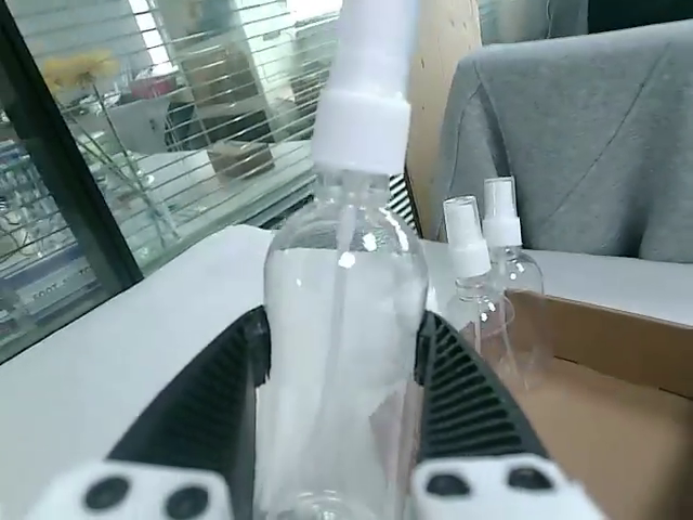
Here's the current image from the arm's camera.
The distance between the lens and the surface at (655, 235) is 44.9 centimeters.
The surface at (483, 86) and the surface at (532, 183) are 10.9 centimeters apart.
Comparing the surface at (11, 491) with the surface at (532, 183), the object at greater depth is the surface at (532, 183).
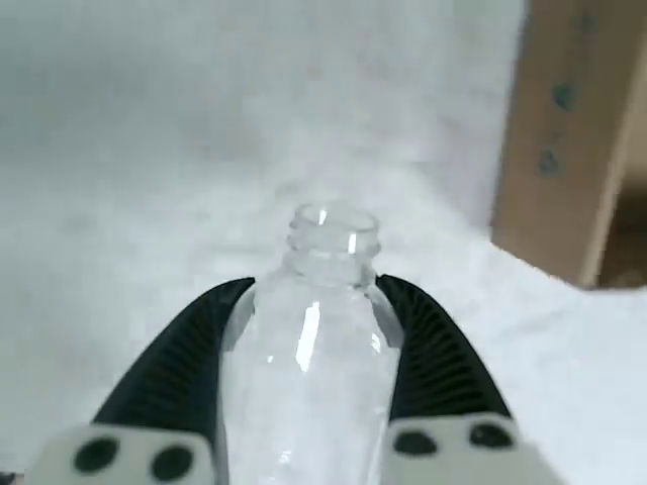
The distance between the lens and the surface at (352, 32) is 17.3 centimeters.
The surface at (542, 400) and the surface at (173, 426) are 21.5 centimeters apart.
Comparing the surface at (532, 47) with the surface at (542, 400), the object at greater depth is the surface at (542, 400).
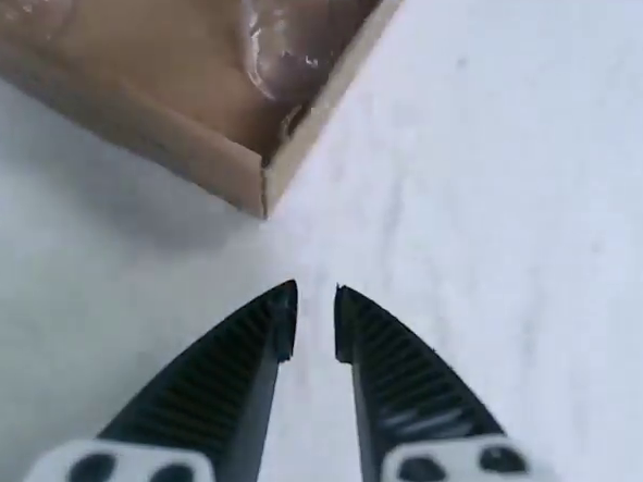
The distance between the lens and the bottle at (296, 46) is 23.1 centimeters.
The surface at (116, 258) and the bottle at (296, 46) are 12.5 centimeters apart.
